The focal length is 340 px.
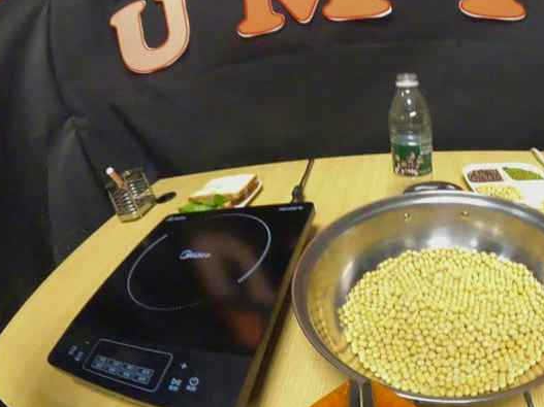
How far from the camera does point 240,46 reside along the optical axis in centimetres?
71.9

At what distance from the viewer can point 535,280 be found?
0.718 ft

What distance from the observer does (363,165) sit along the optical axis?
65.5 centimetres

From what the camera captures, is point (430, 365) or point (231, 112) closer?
point (430, 365)

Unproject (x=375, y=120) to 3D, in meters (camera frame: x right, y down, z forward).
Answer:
(0.230, -0.228, 0.725)

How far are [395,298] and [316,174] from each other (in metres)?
0.431

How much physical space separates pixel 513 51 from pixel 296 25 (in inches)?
19.56

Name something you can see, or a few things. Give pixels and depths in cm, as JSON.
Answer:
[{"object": "pot", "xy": [447, 303], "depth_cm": 23.8}, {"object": "bottle", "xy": [410, 127], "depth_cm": 39.7}, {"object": "sandwich", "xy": [222, 189], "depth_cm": 58.4}, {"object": "tray", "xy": [515, 179], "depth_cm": 43.5}, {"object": "induction cooktop", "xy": [185, 300], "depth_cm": 29.5}, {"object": "utensil holder", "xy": [132, 192], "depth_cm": 65.5}]

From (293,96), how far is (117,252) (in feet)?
1.768

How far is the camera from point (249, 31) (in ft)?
2.271

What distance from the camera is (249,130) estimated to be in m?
0.828

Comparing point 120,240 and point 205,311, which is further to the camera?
point 120,240

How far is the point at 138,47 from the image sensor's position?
29.80 inches

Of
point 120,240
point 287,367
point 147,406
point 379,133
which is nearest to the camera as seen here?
point 147,406

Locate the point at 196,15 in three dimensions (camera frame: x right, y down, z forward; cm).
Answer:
(-22.5, -53.6, 69.7)

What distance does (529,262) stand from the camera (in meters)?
0.236

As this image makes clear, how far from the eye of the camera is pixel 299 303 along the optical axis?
22.1 cm

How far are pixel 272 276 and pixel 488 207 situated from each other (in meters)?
0.230
